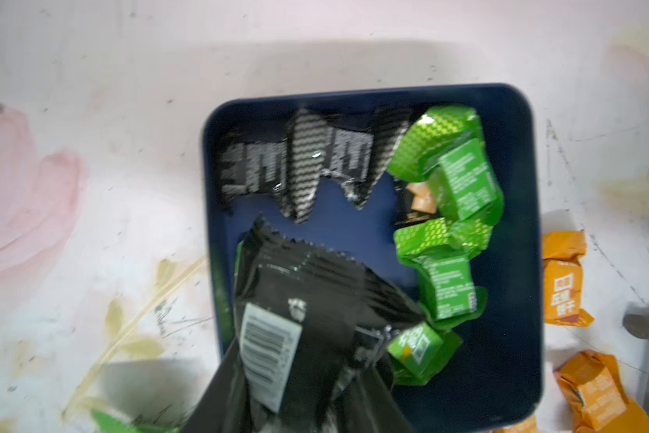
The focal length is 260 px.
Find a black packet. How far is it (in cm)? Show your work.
Position in the image: (319, 314)
Endpoints: (238, 261), (356, 375)
Size in the image = √((356 - 238)² + (375 - 261)²) = 164 px
Actual size ≈ 4.0 cm
Depth = focal length · actual size / size in the image = 260 · 4.0 / 164 = 6.3 cm
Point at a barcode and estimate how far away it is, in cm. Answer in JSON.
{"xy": [270, 334], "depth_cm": 6.8}
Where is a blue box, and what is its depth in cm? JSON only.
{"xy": [485, 391], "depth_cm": 17.2}
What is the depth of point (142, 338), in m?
0.19
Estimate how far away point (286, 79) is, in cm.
19.0
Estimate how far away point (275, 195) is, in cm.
17.4
